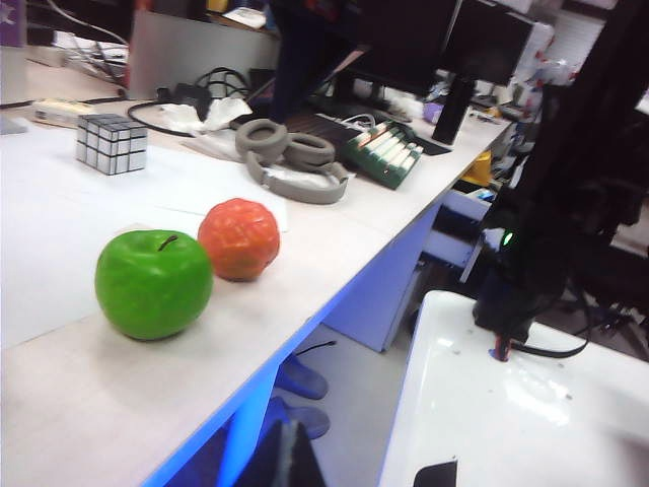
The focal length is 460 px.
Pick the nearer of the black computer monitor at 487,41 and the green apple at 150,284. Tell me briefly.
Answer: The green apple.
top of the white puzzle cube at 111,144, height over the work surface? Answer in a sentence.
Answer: It reaches 5.7 cm.
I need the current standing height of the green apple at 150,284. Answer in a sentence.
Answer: I'd say 7.0 cm.
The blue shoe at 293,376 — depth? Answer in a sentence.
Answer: I'd estimate 133.2 cm.
